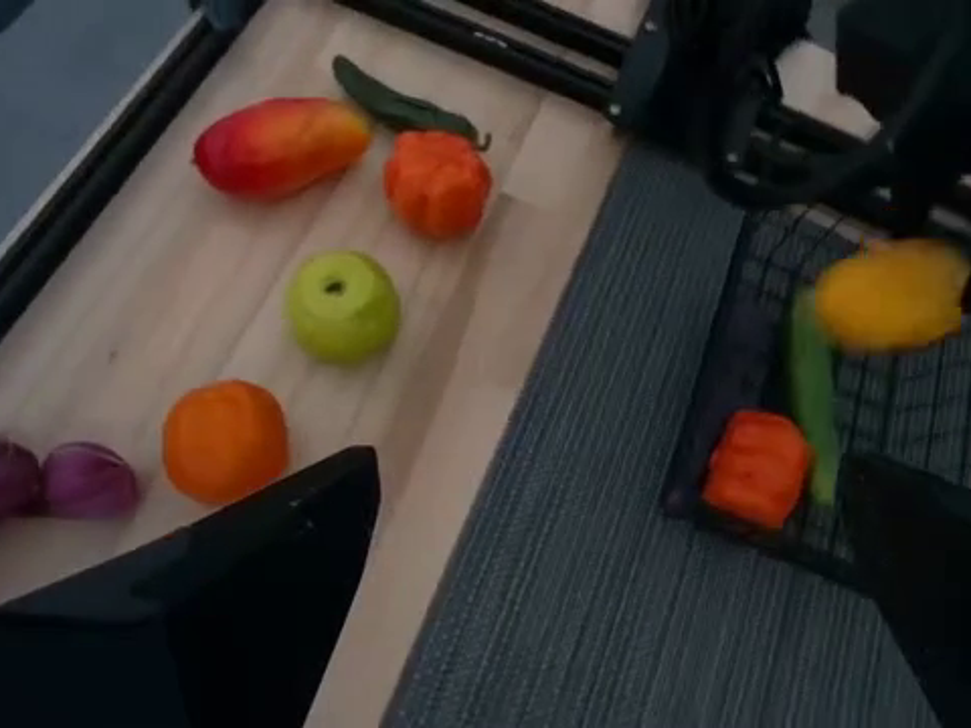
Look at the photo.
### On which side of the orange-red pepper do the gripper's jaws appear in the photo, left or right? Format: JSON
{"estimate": "left"}

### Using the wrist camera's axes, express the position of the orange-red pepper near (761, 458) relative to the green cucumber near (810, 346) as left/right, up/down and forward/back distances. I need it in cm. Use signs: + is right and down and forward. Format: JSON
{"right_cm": -5.9, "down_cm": 7.4, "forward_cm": -7.3}

